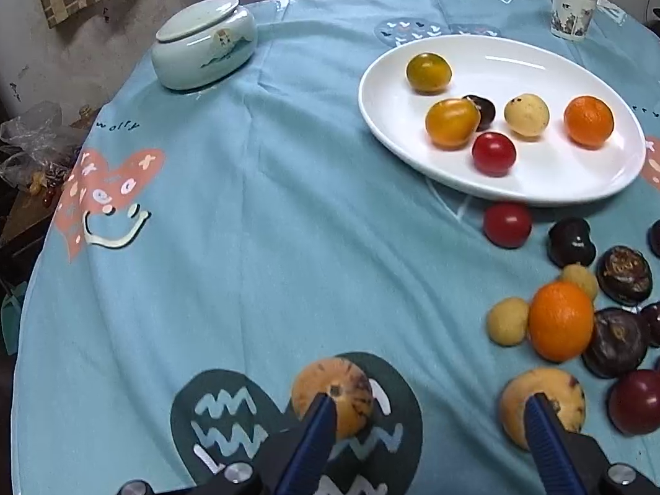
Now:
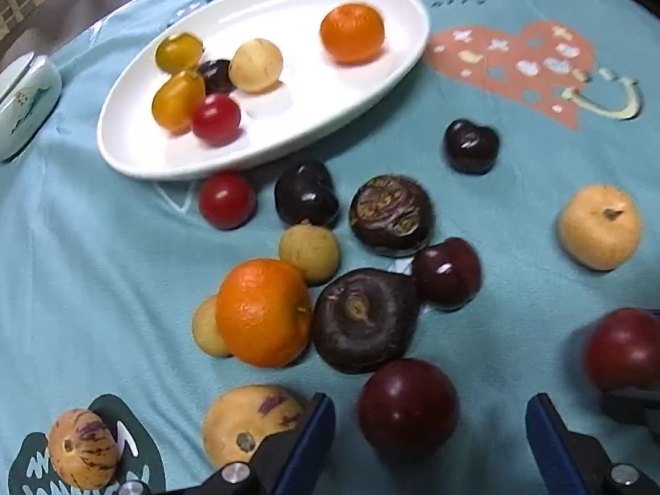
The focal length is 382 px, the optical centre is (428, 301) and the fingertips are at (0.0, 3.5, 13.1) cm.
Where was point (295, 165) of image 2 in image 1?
[571, 218]
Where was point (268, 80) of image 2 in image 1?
[534, 133]
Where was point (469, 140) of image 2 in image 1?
out of view
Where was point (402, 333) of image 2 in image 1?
[641, 355]
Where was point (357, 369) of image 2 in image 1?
[612, 372]
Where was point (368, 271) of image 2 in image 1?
[623, 310]
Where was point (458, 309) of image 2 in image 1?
out of view
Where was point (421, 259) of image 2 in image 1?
[649, 310]
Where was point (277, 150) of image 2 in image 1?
[556, 202]
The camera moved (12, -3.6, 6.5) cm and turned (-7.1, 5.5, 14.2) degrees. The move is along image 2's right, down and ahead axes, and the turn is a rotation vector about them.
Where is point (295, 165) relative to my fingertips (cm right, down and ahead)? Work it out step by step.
Same point in image 1: (571, 218)
Lens distortion: too large to triangulate
Depth by eye ≈ 17.4 cm
Right of the camera ≈ -6.6 cm
Down from the camera ≈ -6.8 cm
From the fingertips = (right, down, depth) - fingertips = (-6.6, -6.8, 17.4) - (0.0, 3.5, 13.1) = (-6.6, -10.3, 4.3) cm
Would closing now pinch that exact spot? no
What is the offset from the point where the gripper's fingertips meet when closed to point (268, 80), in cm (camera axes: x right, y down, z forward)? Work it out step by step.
Same point in image 1: (534, 133)
Lens distortion: too large to triangulate
Depth by eye ≈ 20.2 cm
Right of the camera ≈ -10.4 cm
Down from the camera ≈ -14.3 cm
From the fingertips = (right, down, depth) - fingertips = (-10.4, -14.3, 20.2) - (0.0, 3.5, 13.1) = (-10.4, -17.8, 7.1) cm
Would closing now pinch that exact spot? no
